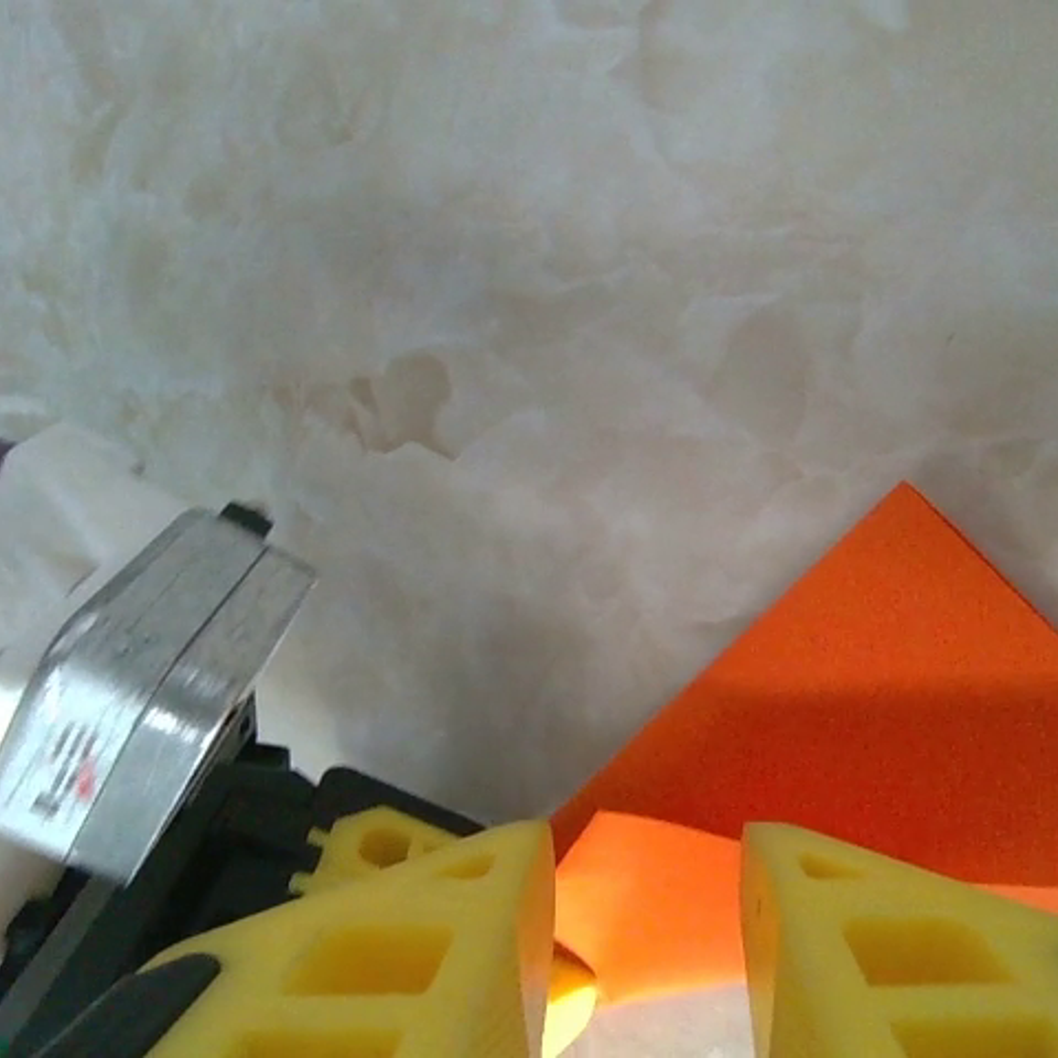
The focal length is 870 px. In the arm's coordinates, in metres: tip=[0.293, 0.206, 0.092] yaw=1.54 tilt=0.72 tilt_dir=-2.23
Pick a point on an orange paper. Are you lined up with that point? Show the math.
Orange paper: pixel (900, 710)
Going straight down, the gripper lands at: (888, 718)
Error right in the image ≈ 0.002 m
Error up in the image ≈ 0.001 m
Image right, in the arm's axes = (cos(yaw), sin(yaw)) = (cos(1.54), sin(1.54)) = (0.031, 1.000)
Image up, in the arm's axes = (-sin(yaw), cos(yaw)) = (-1.000, 0.031)
Move = error right × image right + error up × image up = 0.002 × (0.031, 1.000) + 0.001 × (-1.000, 0.031) = (-0.001, 0.002) m
Goal = tip + move = (0.293, 0.206) + (-0.001, 0.002) = (0.292, 0.208) m
Distance to move = √((-0.001)² + 0.002²) = 0.002 m
Lined up (within 0.02 m)? 0.002 < 0.02, so yes
